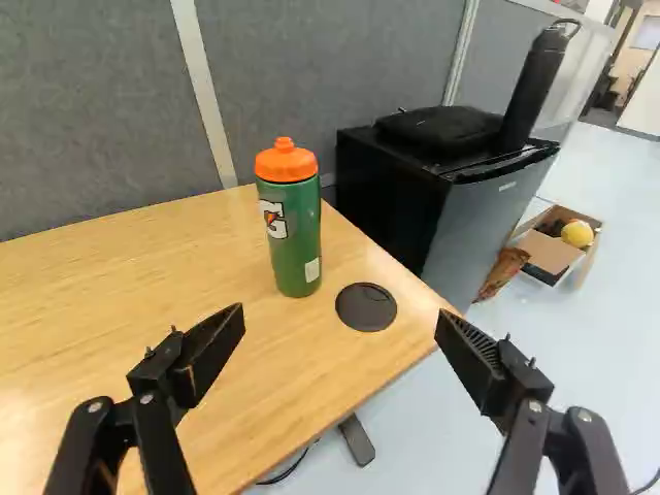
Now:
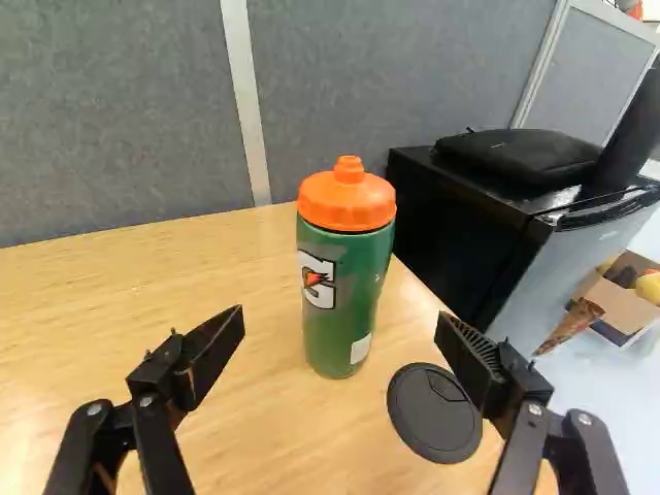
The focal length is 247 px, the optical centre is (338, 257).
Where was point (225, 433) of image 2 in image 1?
hidden
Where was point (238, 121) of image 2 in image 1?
[199, 113]
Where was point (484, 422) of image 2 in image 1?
[398, 309]
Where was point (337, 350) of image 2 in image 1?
[296, 272]
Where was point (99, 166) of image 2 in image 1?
[79, 162]
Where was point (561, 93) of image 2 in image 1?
[484, 70]
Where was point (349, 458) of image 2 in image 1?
[310, 336]
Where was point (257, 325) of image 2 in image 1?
[238, 273]
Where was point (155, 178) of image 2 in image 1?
[130, 170]
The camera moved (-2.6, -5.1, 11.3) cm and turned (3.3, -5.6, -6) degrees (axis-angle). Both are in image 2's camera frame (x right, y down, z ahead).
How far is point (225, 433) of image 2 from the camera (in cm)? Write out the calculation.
In image 1: hidden, so can't triangulate
Depth ≈ 21.7 cm
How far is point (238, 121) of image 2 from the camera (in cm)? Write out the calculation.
In image 1: (199, 113)
Lens distortion: small
Without the rotation = (199, 113) rotated by (-3.3, 5.6, 6) degrees = (247, 126)
Shift in x = 247 − 238 = 9 px, too small to triangulate
Depth ≈ 47.7 cm
